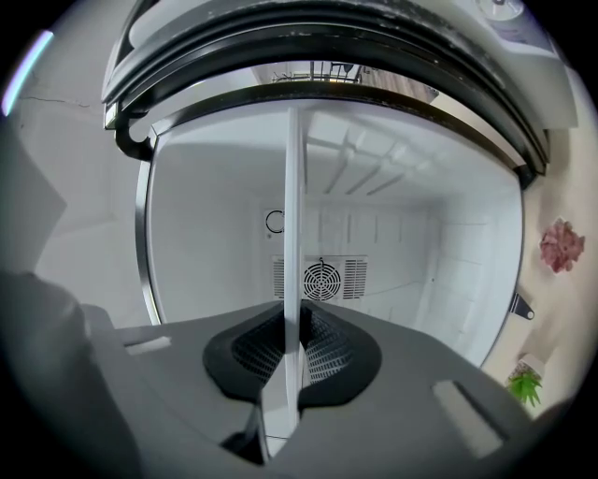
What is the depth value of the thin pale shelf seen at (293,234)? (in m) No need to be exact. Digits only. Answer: 0.09
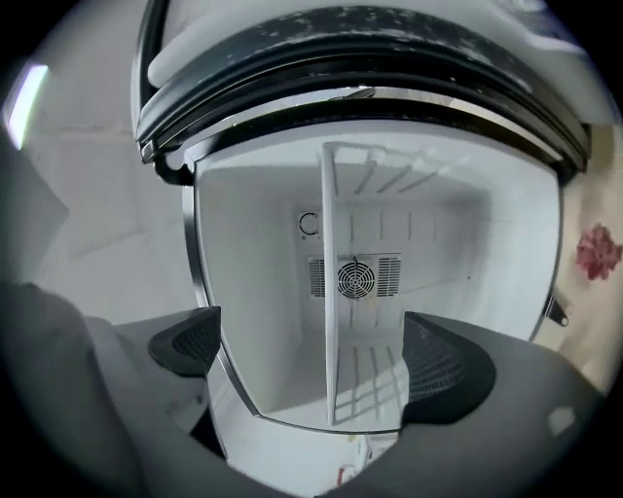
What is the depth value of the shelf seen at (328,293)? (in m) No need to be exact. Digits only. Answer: 0.10
